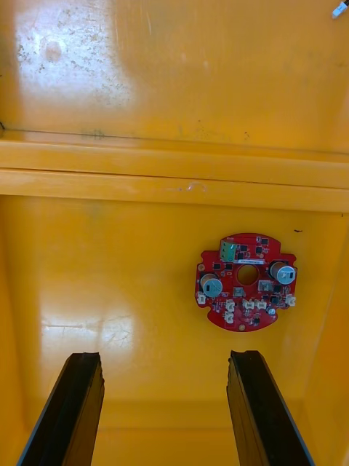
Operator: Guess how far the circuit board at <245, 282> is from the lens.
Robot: Roughly 25.8cm
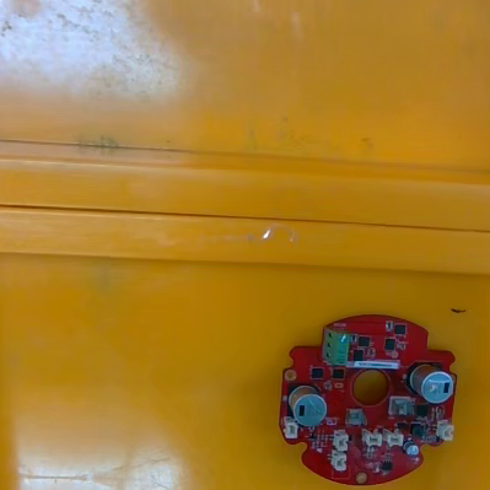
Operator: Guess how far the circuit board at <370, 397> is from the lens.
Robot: Roughly 25.2cm
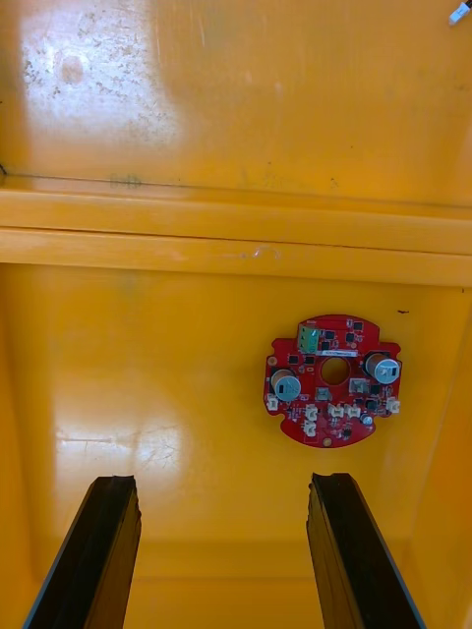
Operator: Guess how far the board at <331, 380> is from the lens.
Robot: Roughly 25.8cm
